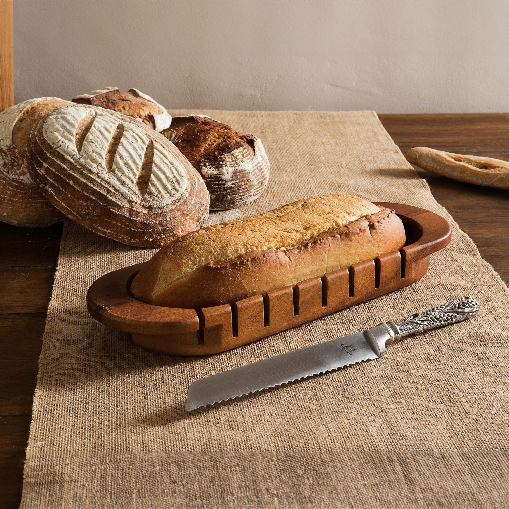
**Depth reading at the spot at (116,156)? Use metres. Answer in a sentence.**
Seen from the camera, the spot at (116,156) lies at a depth of 1.065 m.

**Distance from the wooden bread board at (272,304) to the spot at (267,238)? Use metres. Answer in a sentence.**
The distance separating the spot at (267,238) and the wooden bread board at (272,304) is roughly 0.074 m.

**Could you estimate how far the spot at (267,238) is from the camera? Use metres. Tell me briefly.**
The spot at (267,238) sits 0.903 m from the camera.

